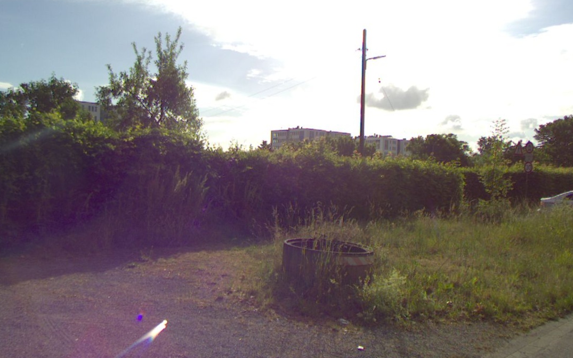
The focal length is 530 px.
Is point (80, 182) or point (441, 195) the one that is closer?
point (80, 182)

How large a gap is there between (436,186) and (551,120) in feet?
184

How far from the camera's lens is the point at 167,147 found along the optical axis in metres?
10.8

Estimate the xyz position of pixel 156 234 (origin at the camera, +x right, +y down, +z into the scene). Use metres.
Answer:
(-2.38, 0.98, 9.49)

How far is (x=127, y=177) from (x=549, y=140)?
70.7 meters

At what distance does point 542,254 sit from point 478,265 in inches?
105

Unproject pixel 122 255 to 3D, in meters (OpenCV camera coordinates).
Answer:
(-2.53, 1.14, 7.91)

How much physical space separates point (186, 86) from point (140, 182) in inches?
339

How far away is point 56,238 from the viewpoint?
839 cm

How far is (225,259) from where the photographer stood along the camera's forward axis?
8.05 m

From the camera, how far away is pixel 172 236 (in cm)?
963

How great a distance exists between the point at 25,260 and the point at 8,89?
13.5 metres

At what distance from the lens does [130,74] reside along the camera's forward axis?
1697 centimetres

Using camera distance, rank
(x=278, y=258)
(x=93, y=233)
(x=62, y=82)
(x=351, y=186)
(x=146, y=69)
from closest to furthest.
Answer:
(x=278, y=258) → (x=93, y=233) → (x=351, y=186) → (x=146, y=69) → (x=62, y=82)

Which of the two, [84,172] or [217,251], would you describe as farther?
[84,172]

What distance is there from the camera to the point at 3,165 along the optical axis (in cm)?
812

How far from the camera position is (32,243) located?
792 cm

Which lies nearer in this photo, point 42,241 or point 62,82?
point 42,241

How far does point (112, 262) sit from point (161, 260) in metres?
0.72

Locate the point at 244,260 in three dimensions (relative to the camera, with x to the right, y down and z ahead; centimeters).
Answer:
(-64, 119, 795)

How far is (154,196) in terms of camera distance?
32.7ft

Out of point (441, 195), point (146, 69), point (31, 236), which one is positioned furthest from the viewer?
point (441, 195)

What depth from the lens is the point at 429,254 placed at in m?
10.0
